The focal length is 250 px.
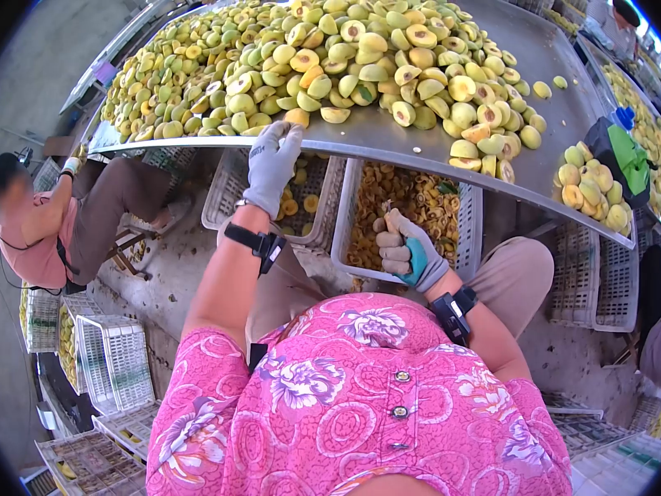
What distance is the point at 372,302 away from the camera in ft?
1.15

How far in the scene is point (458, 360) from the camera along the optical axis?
0.756ft

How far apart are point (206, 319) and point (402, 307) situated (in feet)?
0.90

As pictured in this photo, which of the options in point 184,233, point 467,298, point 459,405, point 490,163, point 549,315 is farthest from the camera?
point 184,233

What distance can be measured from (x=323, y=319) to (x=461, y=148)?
39.5 centimetres

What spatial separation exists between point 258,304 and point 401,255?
280 millimetres

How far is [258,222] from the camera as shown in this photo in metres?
0.36

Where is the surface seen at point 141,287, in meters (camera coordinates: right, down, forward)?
(-0.968, 0.195, 1.024)

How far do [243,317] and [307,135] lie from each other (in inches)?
16.50

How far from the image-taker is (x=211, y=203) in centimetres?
71.1

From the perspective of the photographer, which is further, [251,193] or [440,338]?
[251,193]

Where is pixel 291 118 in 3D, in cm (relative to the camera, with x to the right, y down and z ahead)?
(-8.9, -29.3, 51.5)

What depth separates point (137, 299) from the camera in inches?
40.44

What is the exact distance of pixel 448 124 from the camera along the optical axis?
0.45 meters

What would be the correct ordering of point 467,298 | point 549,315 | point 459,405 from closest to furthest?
1. point 459,405
2. point 467,298
3. point 549,315

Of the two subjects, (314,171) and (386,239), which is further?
(314,171)

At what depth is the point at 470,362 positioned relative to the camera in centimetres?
23.1

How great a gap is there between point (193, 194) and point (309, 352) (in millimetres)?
1122

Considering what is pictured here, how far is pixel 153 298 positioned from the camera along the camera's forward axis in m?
1.02

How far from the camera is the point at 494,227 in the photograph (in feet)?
2.68

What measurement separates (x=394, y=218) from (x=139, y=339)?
4.327 feet

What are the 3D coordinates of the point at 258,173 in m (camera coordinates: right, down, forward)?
(-0.109, -0.113, 0.366)

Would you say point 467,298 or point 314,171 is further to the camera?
point 314,171
